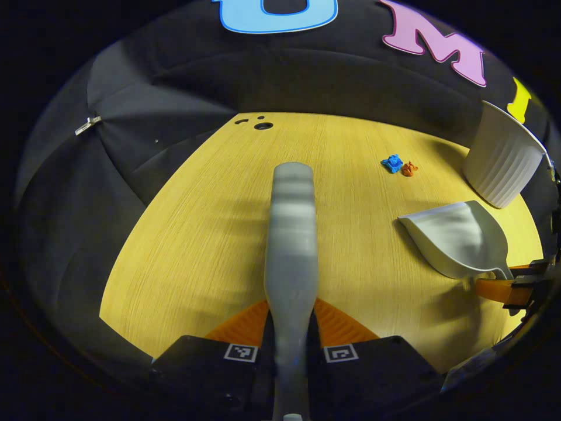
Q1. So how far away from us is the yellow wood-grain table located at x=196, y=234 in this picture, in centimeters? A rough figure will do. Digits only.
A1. 25

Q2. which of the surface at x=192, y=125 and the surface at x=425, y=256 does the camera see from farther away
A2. surface at x=192, y=125

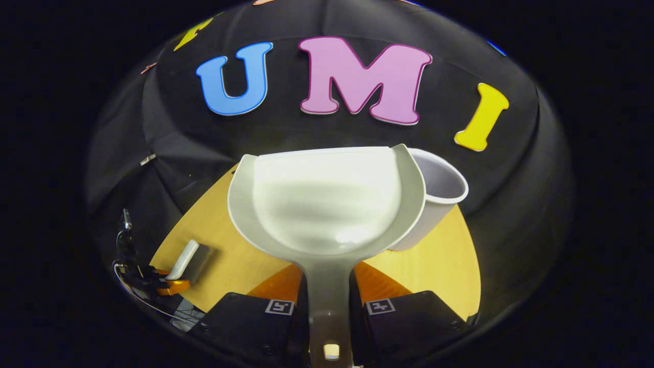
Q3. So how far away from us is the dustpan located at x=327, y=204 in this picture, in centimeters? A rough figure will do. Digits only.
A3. 17

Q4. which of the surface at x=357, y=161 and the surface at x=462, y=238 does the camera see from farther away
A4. surface at x=462, y=238

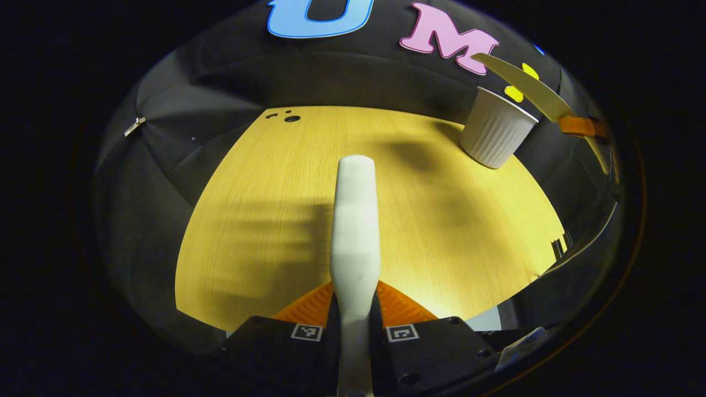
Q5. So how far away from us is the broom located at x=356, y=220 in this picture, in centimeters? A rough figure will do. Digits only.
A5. 12

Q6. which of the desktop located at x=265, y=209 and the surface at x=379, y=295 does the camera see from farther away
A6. desktop located at x=265, y=209

